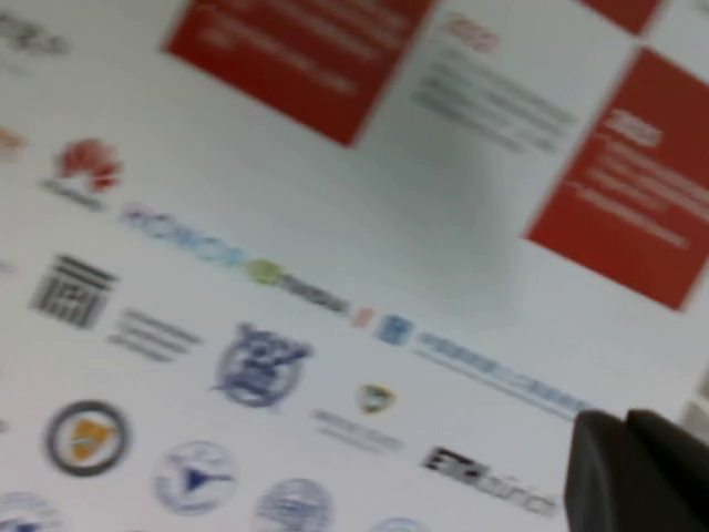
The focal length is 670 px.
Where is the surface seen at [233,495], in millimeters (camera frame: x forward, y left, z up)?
(160, 28, -51)

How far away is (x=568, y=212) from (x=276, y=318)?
0.242 feet

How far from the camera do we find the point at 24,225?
14.9 cm

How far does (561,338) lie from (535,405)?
0.02m

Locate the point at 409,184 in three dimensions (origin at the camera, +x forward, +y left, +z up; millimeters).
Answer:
(156, -13, 22)

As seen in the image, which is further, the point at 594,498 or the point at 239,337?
the point at 239,337

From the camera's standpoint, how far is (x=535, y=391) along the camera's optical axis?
166mm

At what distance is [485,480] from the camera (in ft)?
0.55

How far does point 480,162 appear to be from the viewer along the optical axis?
158 mm

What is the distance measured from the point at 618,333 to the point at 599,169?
0.04 meters

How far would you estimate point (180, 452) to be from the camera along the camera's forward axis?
157mm

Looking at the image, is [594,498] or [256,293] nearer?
[594,498]

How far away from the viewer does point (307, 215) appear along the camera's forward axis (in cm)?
15.4

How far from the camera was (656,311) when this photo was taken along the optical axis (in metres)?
0.17

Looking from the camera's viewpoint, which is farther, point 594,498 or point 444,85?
point 444,85

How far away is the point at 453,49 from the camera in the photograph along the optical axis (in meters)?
0.15

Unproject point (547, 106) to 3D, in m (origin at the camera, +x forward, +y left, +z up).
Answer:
(0.158, -0.046, 0.041)

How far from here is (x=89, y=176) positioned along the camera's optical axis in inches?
5.89

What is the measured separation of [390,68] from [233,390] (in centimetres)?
8.2

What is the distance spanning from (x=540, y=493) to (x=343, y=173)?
92 millimetres

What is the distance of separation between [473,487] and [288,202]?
0.08 metres
